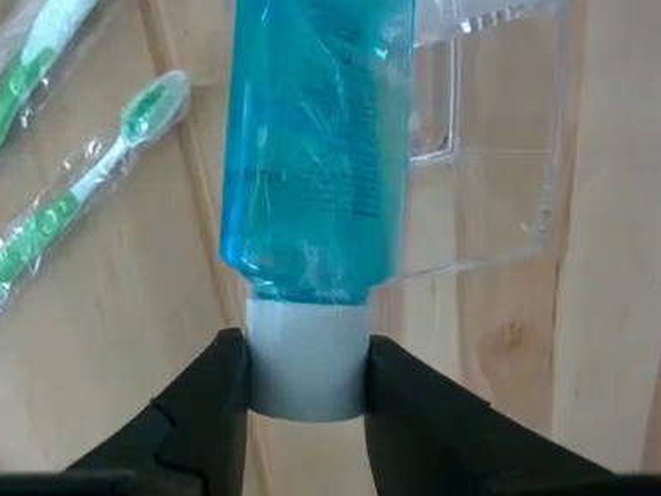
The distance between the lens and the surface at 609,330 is 256 mm.
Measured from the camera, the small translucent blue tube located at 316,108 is 93 mm away.
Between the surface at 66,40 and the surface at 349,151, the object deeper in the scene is the surface at 66,40.
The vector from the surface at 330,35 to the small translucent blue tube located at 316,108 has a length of 12 mm.
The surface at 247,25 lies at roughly 95 mm from the camera.
